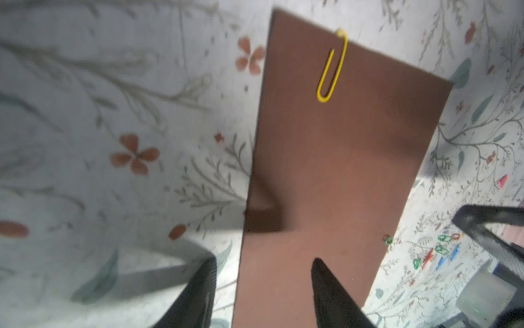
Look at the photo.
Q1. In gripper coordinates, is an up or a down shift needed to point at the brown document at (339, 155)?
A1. Up.

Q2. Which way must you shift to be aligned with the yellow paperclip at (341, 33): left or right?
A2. Right.

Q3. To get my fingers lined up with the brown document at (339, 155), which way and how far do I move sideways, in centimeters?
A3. Right 4.6cm.

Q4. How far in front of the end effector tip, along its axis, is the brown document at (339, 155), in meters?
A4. About 0.037m.

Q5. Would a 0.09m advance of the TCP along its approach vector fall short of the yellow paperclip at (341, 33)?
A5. No.

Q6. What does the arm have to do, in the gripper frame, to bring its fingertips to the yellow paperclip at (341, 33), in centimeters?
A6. Right 3.6cm, up 10.0cm, forward 3.8cm.

